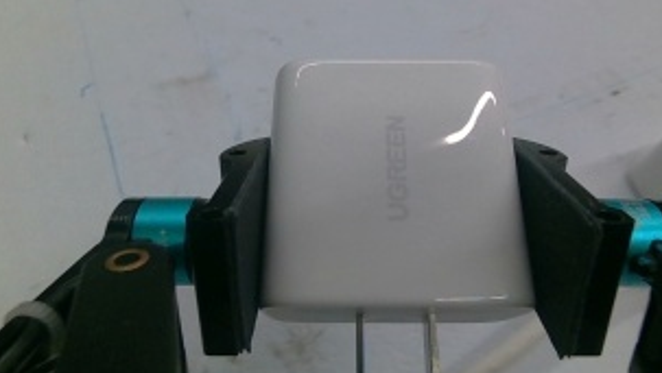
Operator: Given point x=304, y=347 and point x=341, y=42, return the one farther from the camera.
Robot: point x=341, y=42
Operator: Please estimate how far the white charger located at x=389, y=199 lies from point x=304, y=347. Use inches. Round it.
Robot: 4
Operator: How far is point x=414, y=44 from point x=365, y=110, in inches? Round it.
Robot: 6
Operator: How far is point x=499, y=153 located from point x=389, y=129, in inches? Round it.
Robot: 1
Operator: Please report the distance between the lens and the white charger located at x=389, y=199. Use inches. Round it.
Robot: 4
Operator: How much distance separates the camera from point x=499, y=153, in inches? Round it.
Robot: 4
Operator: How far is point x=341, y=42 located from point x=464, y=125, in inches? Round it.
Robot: 6
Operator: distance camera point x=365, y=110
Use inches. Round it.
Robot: 4
